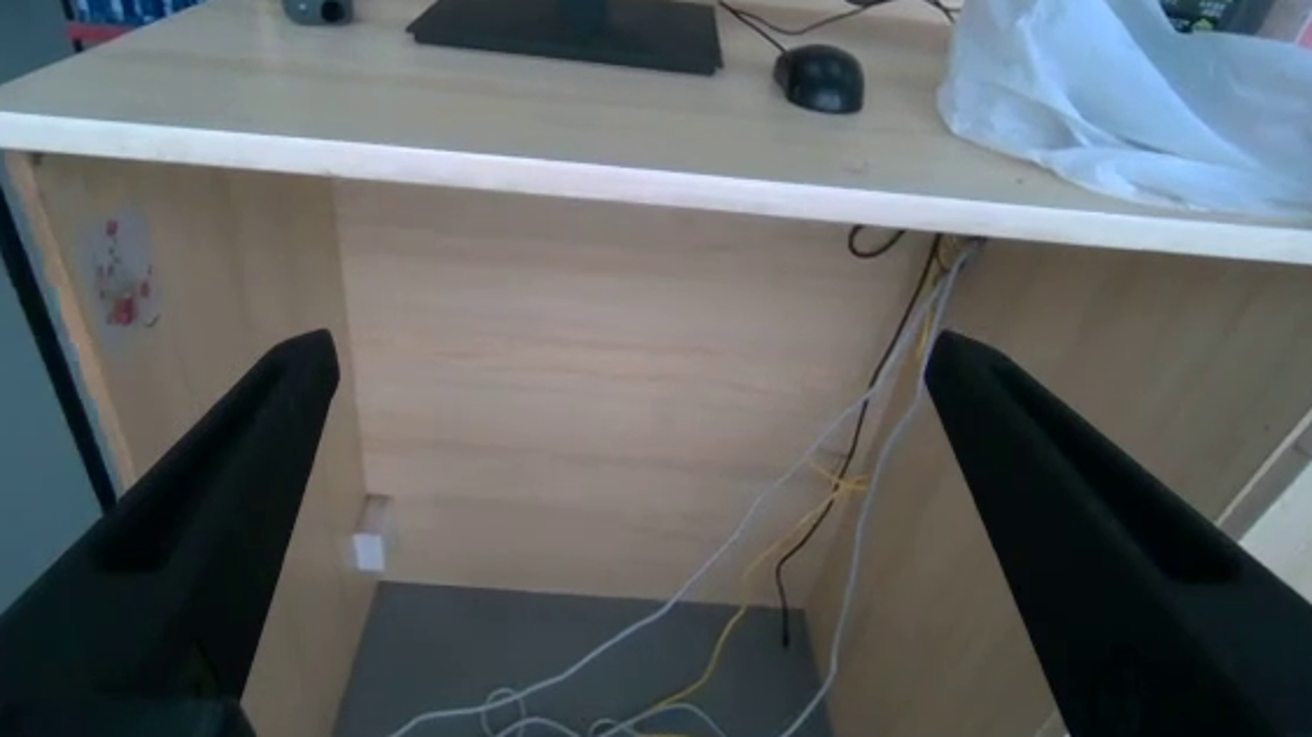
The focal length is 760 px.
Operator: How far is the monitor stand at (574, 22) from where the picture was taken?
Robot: ~55.9 centimeters
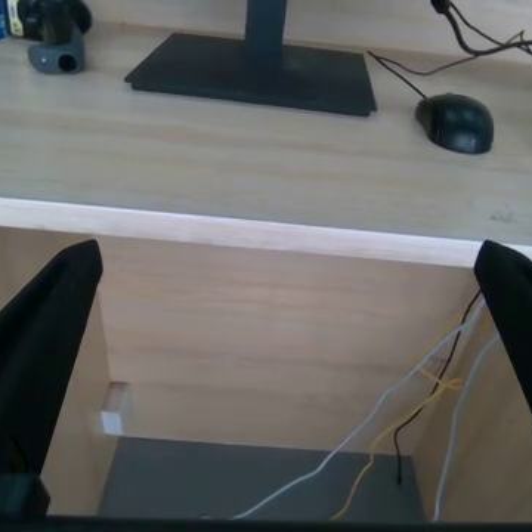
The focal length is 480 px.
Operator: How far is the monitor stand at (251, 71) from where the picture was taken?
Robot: ~45.5 centimeters
